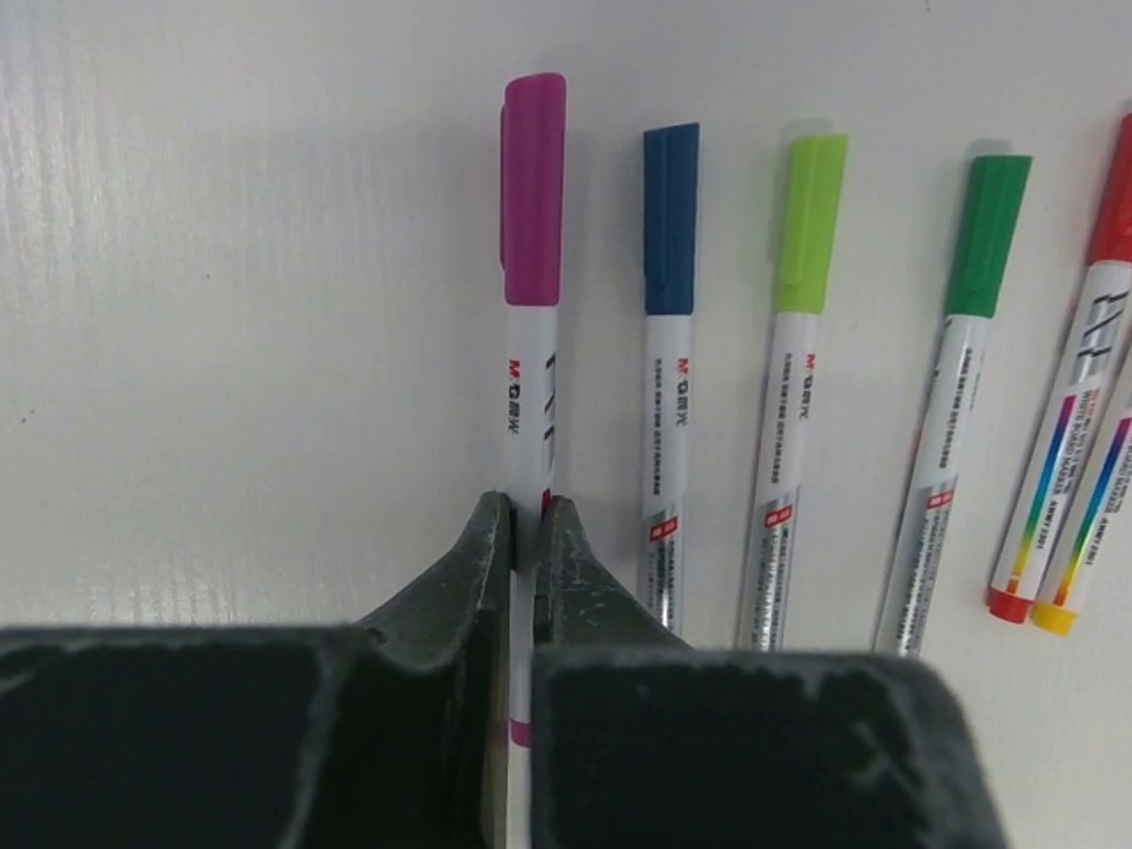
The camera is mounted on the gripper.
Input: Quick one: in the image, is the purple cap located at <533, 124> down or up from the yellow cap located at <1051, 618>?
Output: up
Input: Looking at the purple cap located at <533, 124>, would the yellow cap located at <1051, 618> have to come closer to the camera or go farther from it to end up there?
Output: closer
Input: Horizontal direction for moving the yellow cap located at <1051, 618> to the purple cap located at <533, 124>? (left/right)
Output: left
